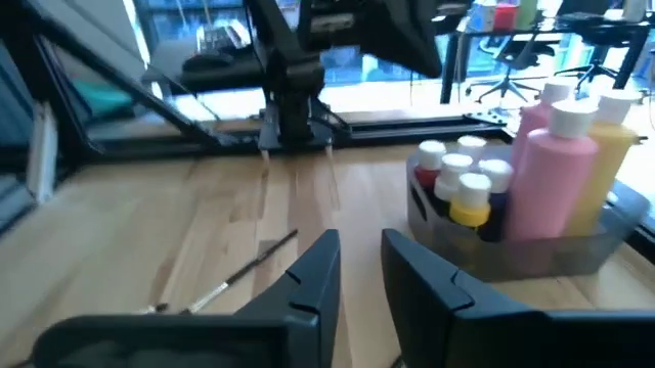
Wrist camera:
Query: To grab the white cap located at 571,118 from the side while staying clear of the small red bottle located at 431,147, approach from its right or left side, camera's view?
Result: right
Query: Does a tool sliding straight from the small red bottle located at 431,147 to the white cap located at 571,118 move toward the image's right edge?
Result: yes
